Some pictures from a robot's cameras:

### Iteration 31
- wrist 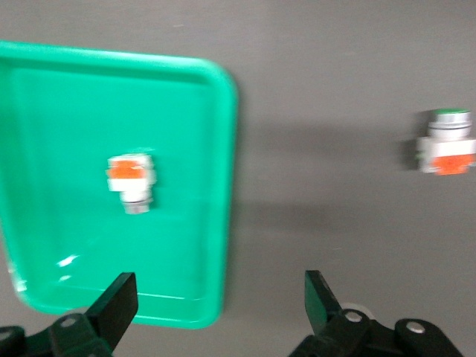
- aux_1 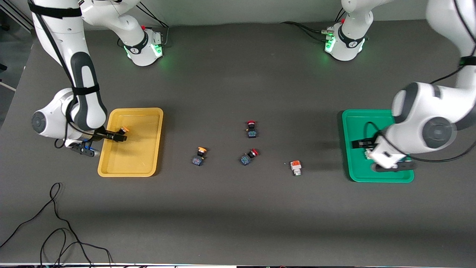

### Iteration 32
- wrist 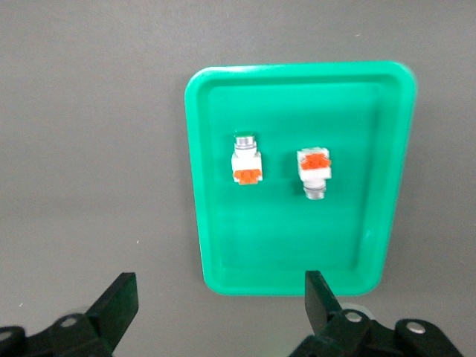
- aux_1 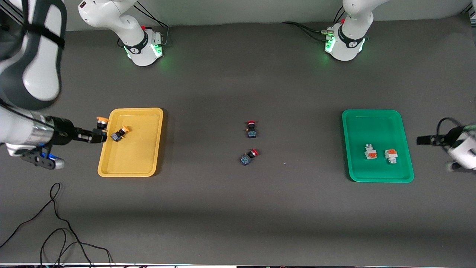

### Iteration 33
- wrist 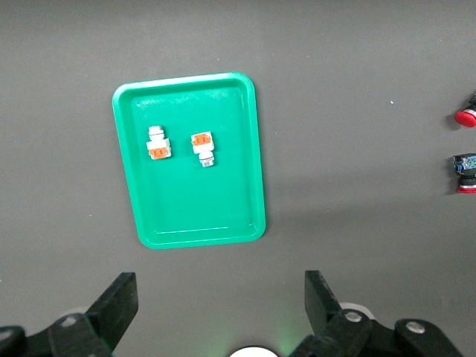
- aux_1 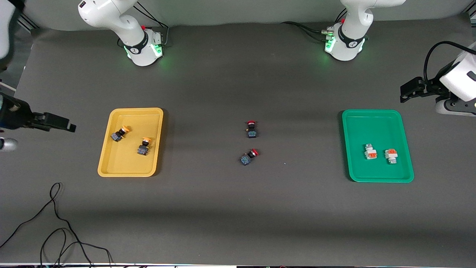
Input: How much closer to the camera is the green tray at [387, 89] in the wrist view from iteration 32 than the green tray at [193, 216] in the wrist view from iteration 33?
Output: 0.269 meters
